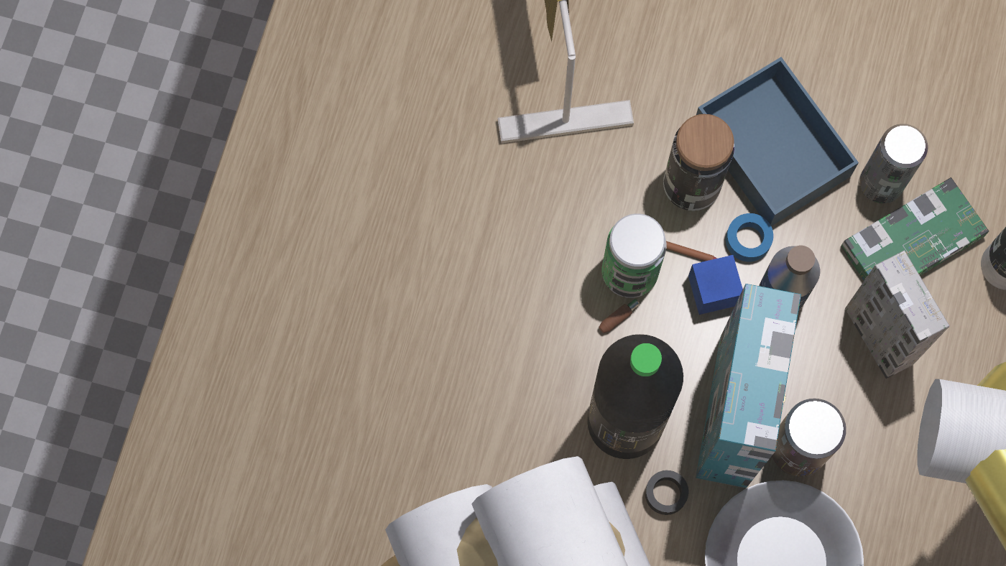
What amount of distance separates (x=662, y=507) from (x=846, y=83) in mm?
568

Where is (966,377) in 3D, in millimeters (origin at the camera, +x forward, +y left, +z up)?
(2121, -534, -109)

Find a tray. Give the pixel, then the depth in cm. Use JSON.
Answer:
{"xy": [780, 141], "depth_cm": 219.6}

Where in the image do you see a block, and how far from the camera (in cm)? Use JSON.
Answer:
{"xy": [715, 284], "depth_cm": 210.1}

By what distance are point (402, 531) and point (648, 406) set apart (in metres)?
0.315

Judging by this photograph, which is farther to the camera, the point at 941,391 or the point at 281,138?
the point at 281,138

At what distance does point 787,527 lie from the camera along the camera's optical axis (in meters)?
2.070

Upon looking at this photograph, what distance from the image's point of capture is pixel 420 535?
1668 mm

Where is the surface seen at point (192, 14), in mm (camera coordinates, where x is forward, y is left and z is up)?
(3025, 511, 441)

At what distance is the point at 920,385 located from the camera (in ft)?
6.950

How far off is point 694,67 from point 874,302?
0.387 meters

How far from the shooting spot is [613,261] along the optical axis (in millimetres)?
2044

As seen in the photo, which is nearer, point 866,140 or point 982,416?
point 982,416

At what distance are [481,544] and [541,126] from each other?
0.697 metres

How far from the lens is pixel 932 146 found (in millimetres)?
2198

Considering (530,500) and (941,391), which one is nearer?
(530,500)

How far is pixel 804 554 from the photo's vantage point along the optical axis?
6.764 feet

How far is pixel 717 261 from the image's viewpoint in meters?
2.108

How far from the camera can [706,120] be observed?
6.704 feet
